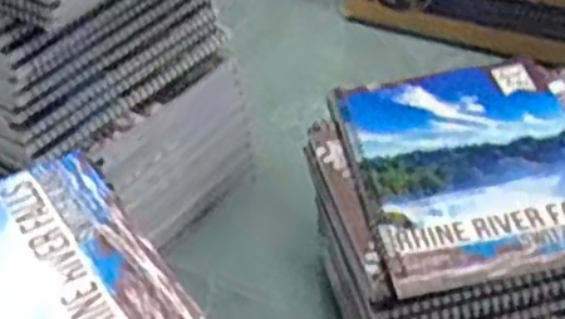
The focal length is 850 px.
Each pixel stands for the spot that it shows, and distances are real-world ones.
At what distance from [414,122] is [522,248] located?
0.445 ft

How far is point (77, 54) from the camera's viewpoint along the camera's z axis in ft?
1.951

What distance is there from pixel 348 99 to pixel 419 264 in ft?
0.537

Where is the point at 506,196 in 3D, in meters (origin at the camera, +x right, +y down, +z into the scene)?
(0.135, 0.022, 0.511)

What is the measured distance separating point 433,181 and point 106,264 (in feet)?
0.762

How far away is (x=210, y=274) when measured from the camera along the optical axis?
662 millimetres

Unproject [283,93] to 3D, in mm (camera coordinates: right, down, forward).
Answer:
(1, -68, 886)

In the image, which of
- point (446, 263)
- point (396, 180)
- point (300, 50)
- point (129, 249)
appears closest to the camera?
point (129, 249)

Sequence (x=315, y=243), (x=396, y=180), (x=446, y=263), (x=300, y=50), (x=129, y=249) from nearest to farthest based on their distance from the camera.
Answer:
(x=129, y=249) < (x=446, y=263) < (x=396, y=180) < (x=315, y=243) < (x=300, y=50)

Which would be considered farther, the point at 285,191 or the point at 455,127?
the point at 285,191

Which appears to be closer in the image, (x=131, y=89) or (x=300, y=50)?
(x=131, y=89)

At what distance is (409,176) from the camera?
1.753ft

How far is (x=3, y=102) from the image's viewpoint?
580 millimetres

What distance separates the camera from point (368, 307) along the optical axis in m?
0.495

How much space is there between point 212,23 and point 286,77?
0.237 meters

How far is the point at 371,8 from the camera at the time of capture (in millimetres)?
930

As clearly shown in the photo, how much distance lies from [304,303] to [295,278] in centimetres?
2.6

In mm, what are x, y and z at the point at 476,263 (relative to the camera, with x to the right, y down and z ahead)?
(106, 57, 466)

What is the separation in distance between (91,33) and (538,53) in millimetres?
452

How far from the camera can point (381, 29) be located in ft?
3.074

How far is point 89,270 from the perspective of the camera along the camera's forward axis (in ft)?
1.230

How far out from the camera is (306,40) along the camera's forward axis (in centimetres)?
99.1
